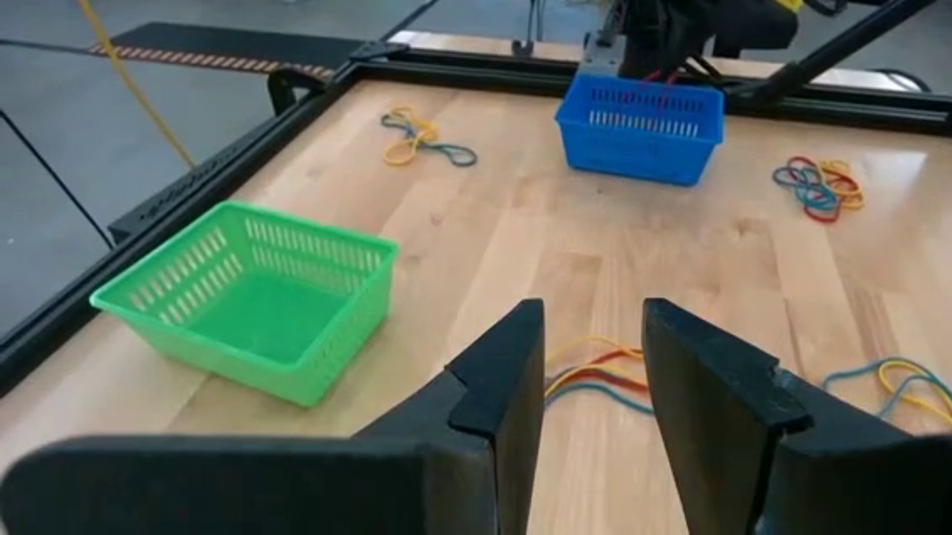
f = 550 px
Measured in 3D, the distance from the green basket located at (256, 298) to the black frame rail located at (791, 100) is 59.2 cm.
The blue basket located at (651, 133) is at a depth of 48.9 cm.
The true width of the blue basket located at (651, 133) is 15.0 cm.
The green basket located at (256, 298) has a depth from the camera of 40.0 cm.
